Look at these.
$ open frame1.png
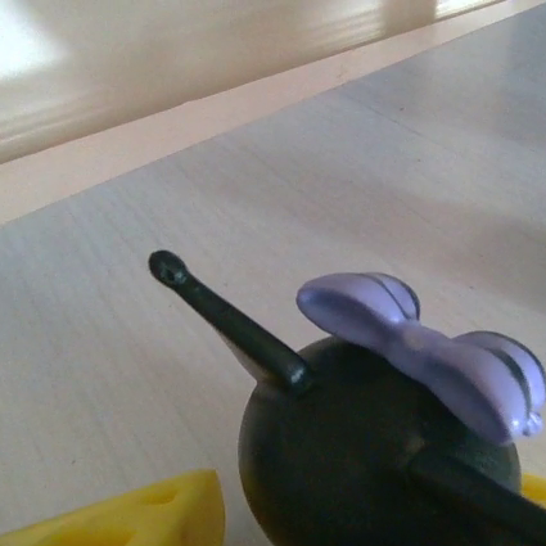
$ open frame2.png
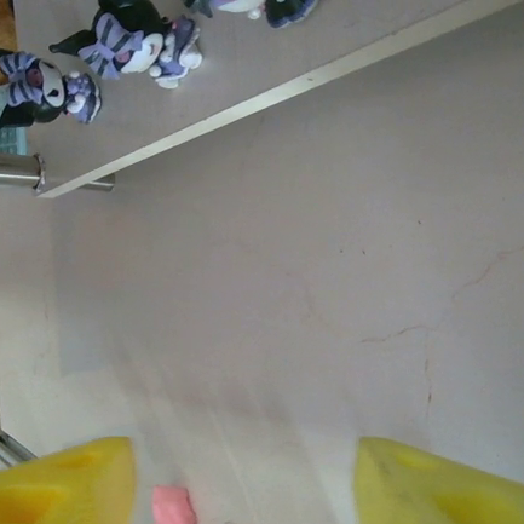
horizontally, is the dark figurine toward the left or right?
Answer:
left
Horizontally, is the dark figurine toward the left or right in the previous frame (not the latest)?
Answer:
right
